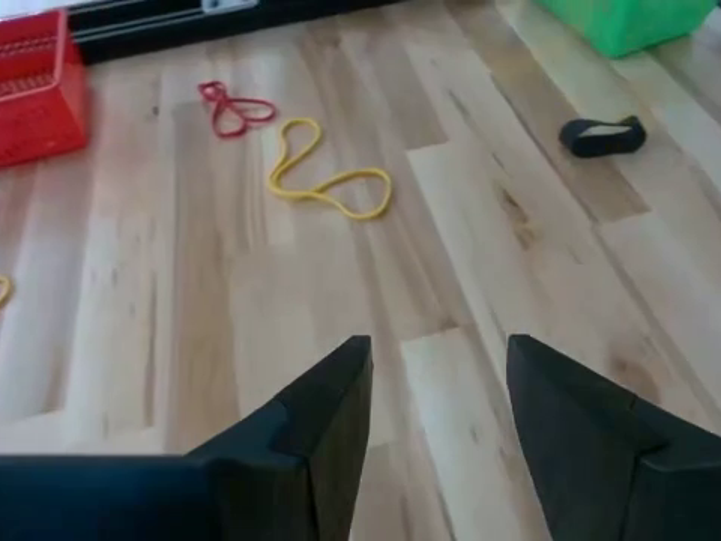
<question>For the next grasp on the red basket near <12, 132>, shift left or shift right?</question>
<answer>left</answer>
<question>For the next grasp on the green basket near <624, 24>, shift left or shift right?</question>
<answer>right</answer>
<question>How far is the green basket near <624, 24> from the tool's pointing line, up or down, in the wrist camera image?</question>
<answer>up: 10.8cm</answer>
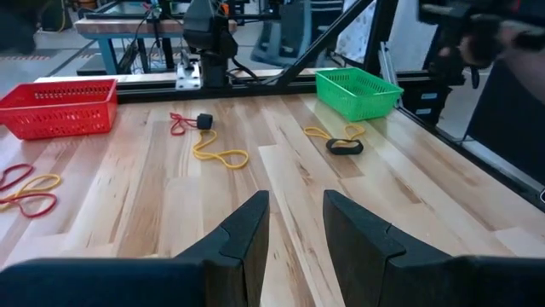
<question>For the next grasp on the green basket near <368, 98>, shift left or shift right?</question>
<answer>right</answer>
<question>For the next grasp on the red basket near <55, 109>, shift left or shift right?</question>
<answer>left</answer>
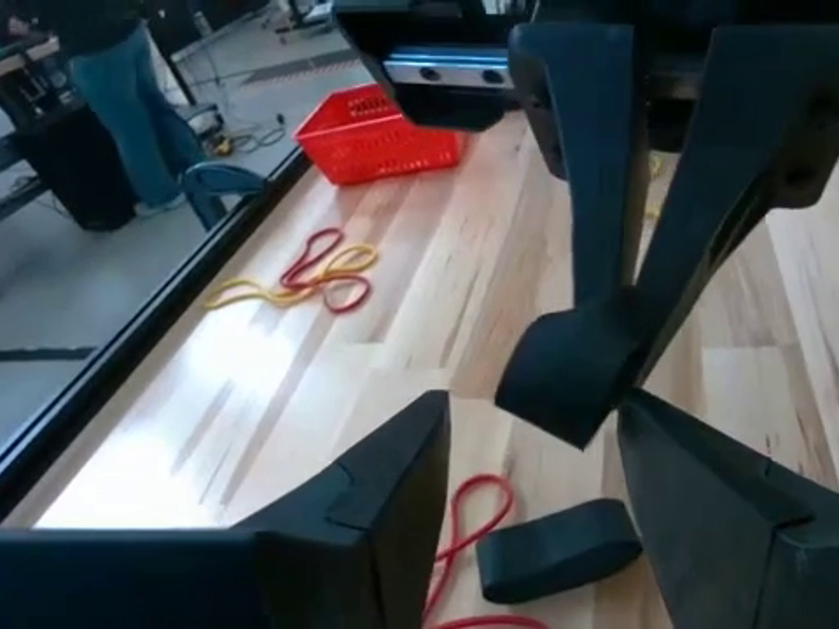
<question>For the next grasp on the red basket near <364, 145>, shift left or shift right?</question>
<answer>left</answer>
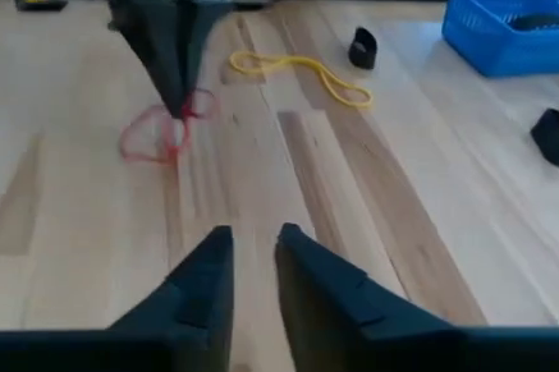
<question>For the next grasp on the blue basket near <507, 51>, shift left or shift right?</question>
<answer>right</answer>
